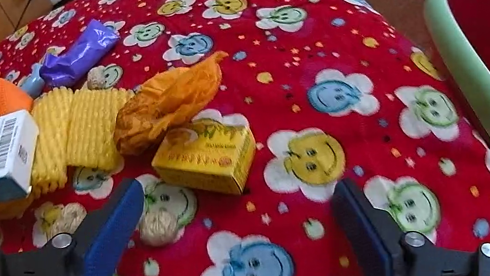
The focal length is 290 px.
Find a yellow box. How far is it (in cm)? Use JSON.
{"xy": [206, 158], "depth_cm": 11.8}
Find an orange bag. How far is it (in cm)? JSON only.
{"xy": [169, 107], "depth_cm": 13.0}
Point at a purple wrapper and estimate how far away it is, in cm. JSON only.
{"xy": [81, 57], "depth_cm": 20.5}
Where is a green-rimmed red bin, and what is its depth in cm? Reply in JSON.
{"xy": [479, 84], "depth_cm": 11.2}
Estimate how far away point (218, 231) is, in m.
0.117
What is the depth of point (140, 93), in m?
0.149
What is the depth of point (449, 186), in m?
0.104
